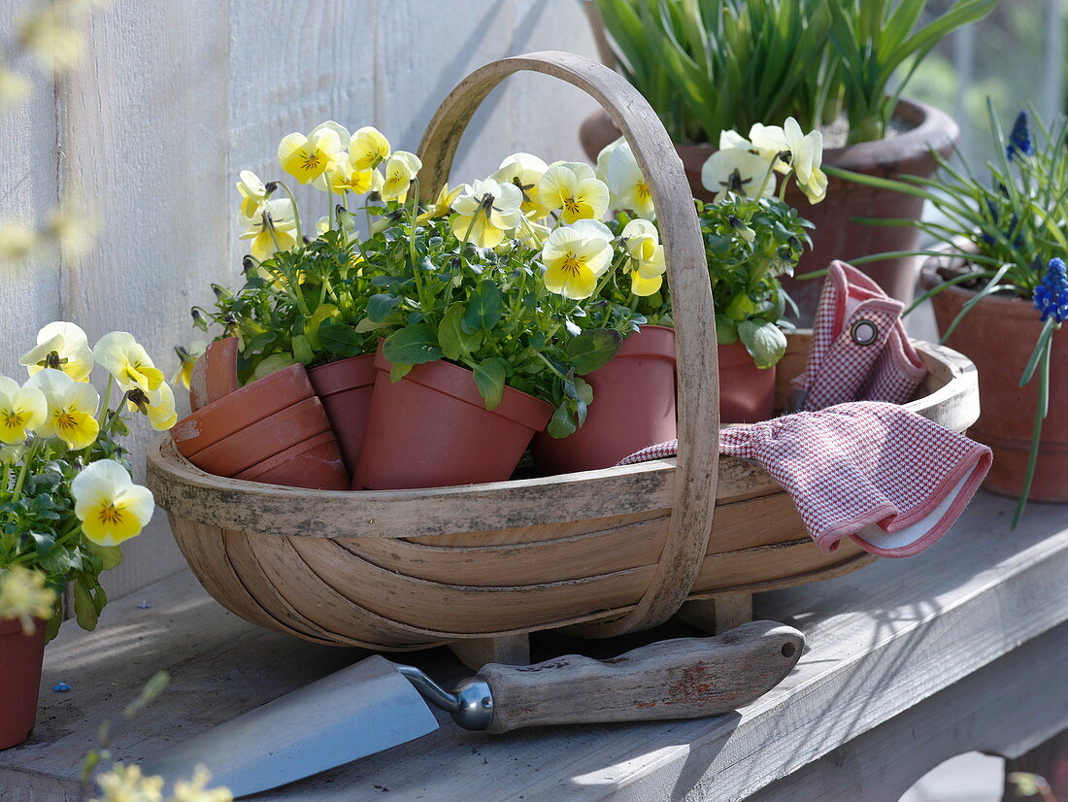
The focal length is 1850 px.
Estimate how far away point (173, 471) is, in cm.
102.4
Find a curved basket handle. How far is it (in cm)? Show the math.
Location: (680, 286)
Opposite edges: (555, 51), (687, 594)
Apparent size = √((687 - 555)² + (594 - 51)²) = 559 px
Real size ≈ 30.9 cm
Distance from the camera = focal length · real size / apparent size = 1850 · 30.9 / 559 = 102.3 cm
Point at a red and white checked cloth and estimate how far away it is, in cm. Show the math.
Location: (860, 472)
Opposite edges: (622, 459), (972, 491)
Apparent size = √((972 - 622)² + (491 - 459)²) = 351 px
Real size ≈ 20.2 cm
Distance from the camera = focal length · real size / apparent size = 1850 · 20.2 / 351 = 106.5 cm
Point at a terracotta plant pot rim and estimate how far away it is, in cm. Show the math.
Location: (866, 151)
Opposite edges: (584, 123), (956, 139)
Apparent size = √((956 - 584)² + (139 - 123)²) = 372 px
Real size ≈ 29.0 cm
Distance from the camera = focal length · real size / apparent size = 1850 · 29.0 / 372 = 144.2 cm
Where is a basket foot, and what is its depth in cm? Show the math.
Location: (492, 651)
Opposite edges: (452, 651), (530, 650)
Apparent size = √((530 - 452)² + (651 - 650)²) = 78 px
Real size ≈ 4.4 cm
Distance from the camera = focal length · real size / apparent size = 1850 · 4.4 / 78 = 104.4 cm
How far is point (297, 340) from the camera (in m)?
1.080
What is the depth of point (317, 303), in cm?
109.1
